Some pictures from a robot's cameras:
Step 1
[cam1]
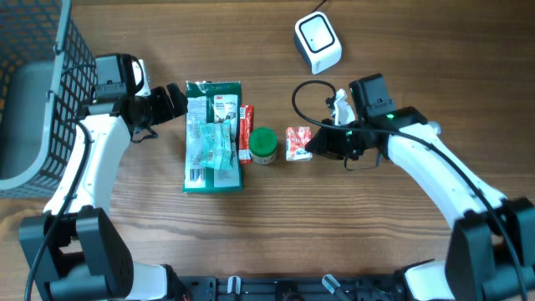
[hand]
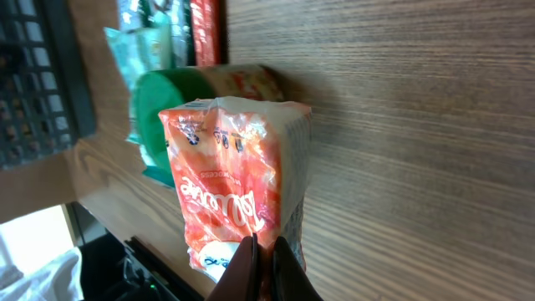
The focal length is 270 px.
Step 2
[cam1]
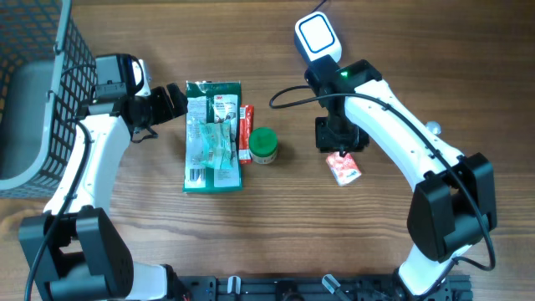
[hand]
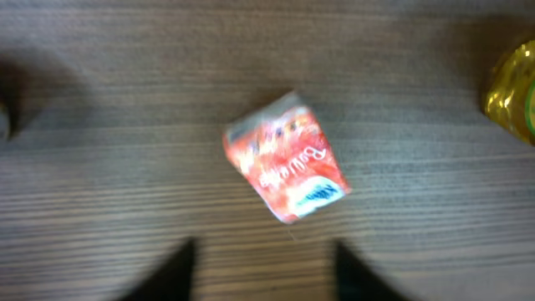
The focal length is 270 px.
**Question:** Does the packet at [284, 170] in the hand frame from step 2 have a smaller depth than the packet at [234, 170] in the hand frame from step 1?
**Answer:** no

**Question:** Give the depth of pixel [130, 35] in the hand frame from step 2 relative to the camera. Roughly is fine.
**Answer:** 142 millimeters

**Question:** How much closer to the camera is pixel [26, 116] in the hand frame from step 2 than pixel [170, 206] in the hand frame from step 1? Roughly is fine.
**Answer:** 220 millimeters

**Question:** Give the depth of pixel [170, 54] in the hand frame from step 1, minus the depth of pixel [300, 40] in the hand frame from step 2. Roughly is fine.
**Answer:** 92 millimeters

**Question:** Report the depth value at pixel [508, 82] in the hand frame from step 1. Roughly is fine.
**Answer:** 118 millimeters

